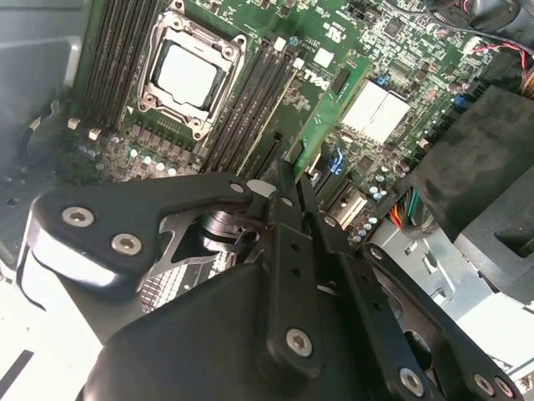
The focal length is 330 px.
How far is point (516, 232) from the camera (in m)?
0.195
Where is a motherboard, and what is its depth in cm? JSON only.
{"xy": [340, 88], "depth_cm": 15.8}
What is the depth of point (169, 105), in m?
0.298
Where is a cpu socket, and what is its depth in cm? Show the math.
Position in the image: (193, 67)
Endpoints: (164, 113), (208, 30)
Span in the image = sqrt((208 - 164)^2 + (113 - 30)^2) = 94 px
Actual span ≈ 8.2 cm
Depth = focal length * actual span / span in the image = 330 * 8.2 / 94 = 28.8 cm
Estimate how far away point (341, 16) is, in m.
0.259
